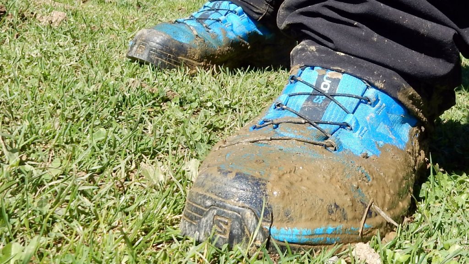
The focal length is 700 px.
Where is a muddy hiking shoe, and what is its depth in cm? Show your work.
Position in the image: (310, 168)
Edge pixels: (182, 219), (417, 125)
Span in pixels = sqrt((417 - 182)^2 + (219 - 125)^2) = 253 px
Physical span ≈ 18.0 cm
Distance = focal length * physical span / span in pixels = 700 * 18.0 / 253 = 49.8 cm
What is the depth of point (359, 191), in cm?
49.2
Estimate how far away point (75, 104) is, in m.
0.63
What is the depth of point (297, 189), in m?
0.47
